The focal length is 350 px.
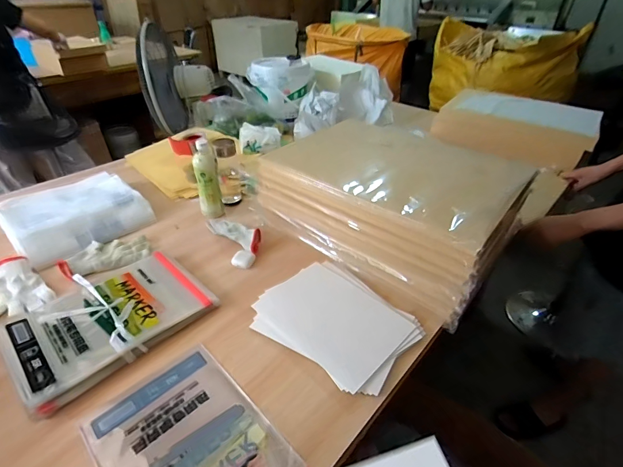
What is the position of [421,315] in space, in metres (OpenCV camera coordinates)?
(0.233, 0.173, 0.747)

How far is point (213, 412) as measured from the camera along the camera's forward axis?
558mm

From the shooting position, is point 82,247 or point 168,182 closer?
point 82,247

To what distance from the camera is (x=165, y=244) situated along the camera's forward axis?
893 millimetres

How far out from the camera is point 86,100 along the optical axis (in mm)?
2193

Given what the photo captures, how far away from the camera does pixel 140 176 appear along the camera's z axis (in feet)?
3.861

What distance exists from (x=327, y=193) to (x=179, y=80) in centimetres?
102.2

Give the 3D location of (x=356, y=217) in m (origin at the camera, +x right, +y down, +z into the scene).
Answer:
(0.093, -0.034, 0.735)

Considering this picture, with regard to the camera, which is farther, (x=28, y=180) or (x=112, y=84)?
(x=112, y=84)

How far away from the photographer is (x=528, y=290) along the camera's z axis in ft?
6.542

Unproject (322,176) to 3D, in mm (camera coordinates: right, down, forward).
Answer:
(39, -205, 1266)

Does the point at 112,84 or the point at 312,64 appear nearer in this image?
the point at 312,64

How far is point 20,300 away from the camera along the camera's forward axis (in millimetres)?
717

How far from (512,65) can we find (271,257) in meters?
1.815

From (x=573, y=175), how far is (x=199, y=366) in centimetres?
123.5

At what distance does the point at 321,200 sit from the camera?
0.779 m

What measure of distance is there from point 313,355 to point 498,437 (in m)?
0.596

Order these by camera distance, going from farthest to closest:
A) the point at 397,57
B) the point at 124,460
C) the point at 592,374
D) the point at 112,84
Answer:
the point at 397,57 → the point at 112,84 → the point at 592,374 → the point at 124,460

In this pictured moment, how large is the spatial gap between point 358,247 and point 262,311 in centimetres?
23.8

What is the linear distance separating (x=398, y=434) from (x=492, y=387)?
77.2cm

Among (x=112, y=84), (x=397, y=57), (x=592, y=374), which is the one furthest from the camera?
(x=397, y=57)

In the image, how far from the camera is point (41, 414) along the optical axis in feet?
1.758

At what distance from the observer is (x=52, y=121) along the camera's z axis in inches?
70.77
